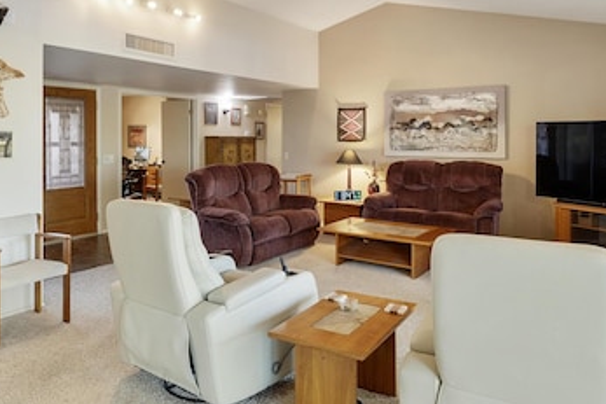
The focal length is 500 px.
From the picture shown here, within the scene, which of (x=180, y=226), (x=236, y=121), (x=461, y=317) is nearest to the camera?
(x=461, y=317)

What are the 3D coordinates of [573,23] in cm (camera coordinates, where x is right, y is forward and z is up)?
(309, 551, 204)

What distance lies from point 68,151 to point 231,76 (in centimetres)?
240

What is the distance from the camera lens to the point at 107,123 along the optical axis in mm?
6785

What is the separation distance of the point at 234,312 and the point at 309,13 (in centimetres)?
502

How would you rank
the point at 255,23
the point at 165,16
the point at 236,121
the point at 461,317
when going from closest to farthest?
the point at 461,317, the point at 165,16, the point at 255,23, the point at 236,121

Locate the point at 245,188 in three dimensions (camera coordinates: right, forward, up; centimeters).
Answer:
(-68, 591, 18)

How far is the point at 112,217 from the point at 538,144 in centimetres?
463

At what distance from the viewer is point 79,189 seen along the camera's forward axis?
6578mm

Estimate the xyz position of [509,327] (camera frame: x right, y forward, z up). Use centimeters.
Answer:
(64, 158, -38)

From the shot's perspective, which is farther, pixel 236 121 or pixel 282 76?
pixel 236 121

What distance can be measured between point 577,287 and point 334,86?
6.16 meters

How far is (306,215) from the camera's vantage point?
19.3ft

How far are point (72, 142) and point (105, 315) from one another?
3.42 meters

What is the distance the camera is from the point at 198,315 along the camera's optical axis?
7.72ft

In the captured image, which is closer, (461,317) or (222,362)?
(461,317)

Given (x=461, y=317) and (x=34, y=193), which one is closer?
(x=461, y=317)

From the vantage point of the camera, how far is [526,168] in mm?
5993

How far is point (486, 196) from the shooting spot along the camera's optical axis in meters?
5.78

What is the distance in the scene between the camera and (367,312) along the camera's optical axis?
2585 millimetres

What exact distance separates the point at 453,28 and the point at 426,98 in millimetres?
944

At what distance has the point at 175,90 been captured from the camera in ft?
24.3

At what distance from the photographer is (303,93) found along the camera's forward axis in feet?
24.9
